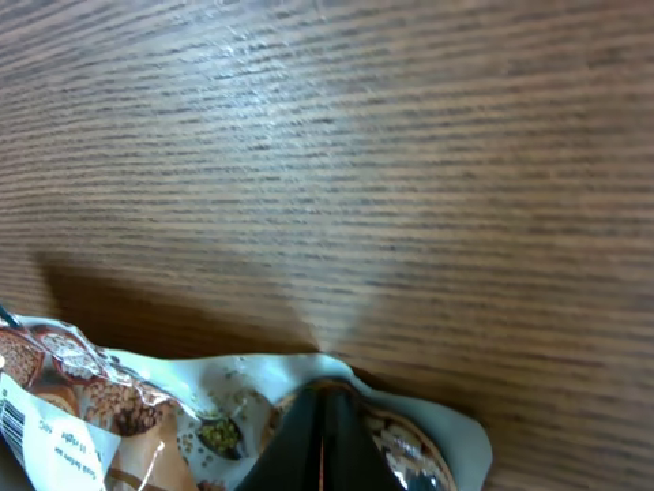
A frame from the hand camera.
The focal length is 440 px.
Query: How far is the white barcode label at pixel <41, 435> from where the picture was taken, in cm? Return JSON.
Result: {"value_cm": 11.2}
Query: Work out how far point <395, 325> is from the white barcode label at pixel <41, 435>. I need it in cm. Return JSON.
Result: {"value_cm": 9.7}
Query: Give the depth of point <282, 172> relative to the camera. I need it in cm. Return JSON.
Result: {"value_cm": 8.5}
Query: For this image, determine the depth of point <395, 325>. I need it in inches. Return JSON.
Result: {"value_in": 3.3}
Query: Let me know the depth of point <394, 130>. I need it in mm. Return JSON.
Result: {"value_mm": 74}
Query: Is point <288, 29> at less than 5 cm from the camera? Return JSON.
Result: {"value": false}
